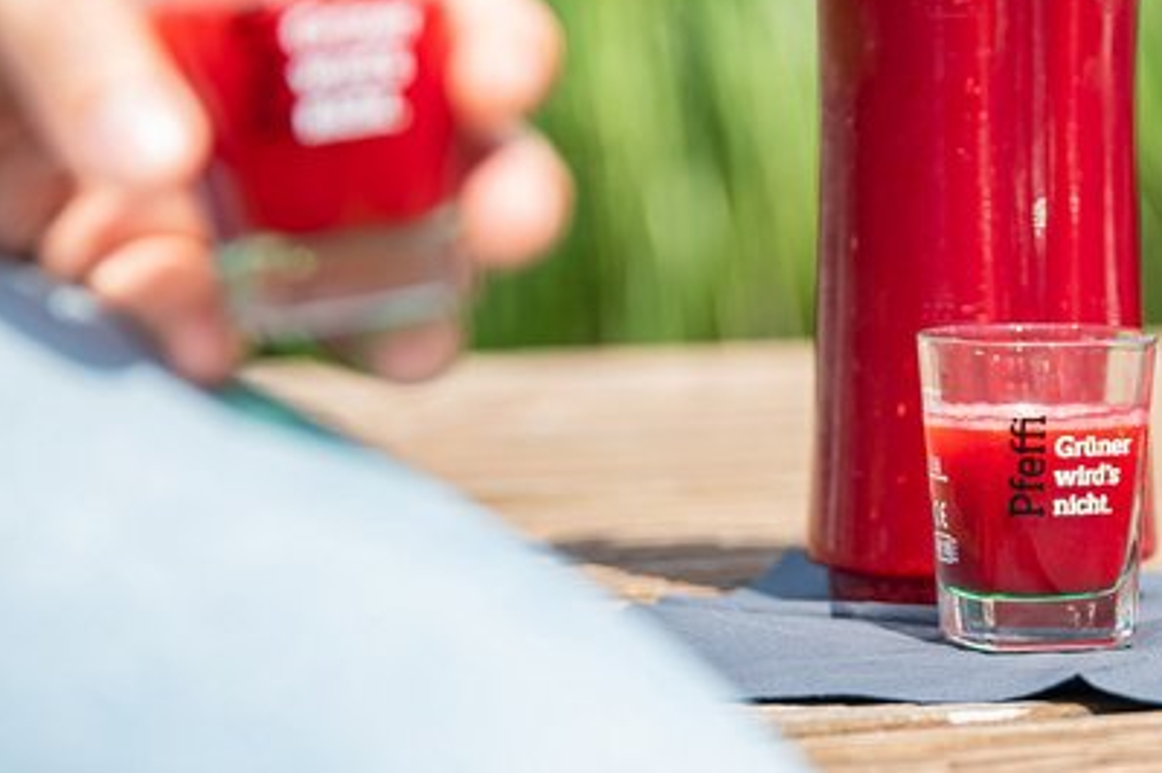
[request] How far into the scene is the glass rim near (1035, 335), counting from the camera in cm?
[reply] About 85.7 centimetres
[request] Is the point at (338, 222) less than 50 centimetres away from where the picture was taken?
[reply] No
[request] Which is farther out, the point at (358, 15) or the red liquid in bottle near (963, 106)?
[reply] The red liquid in bottle near (963, 106)
[request] Find the depth of the point at (68, 530). I need it in cm.
[reply] About 70.8 centimetres
[request] Estimate depth: the point at (373, 13). I need it in cm.
[reply] About 75.6 centimetres
[request] Judging from the image, how far is the glass rim near (1035, 335) from the red liquid in bottle near (963, 106) in cm?
[reply] About 7.0 centimetres
[request] Estimate how far the point at (68, 530) lies from the point at (338, 222) in the physical scene. I need it in cm.
[reply] About 8.8 centimetres
